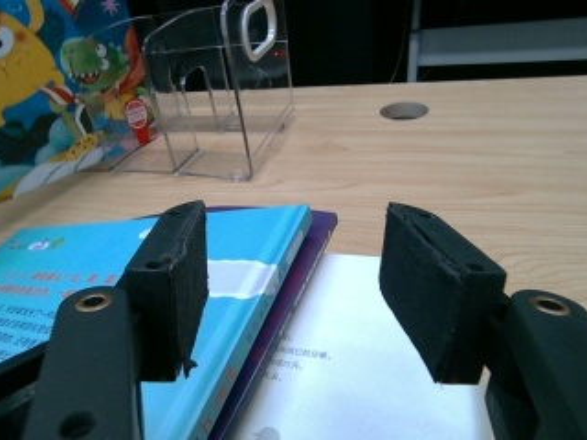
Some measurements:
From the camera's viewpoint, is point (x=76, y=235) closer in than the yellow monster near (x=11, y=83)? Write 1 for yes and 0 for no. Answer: 1
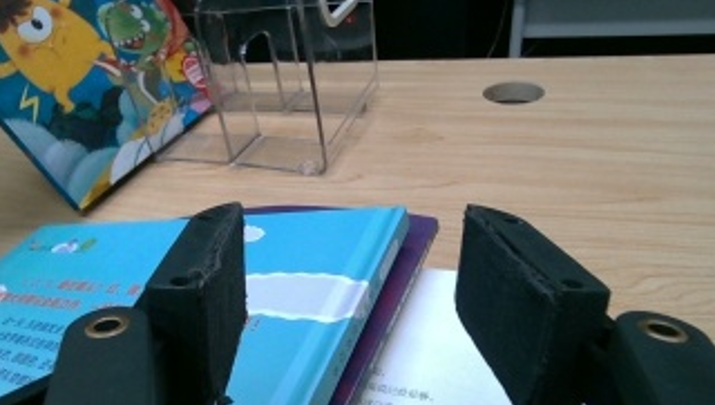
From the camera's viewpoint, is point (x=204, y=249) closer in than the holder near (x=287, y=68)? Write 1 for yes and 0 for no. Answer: 1
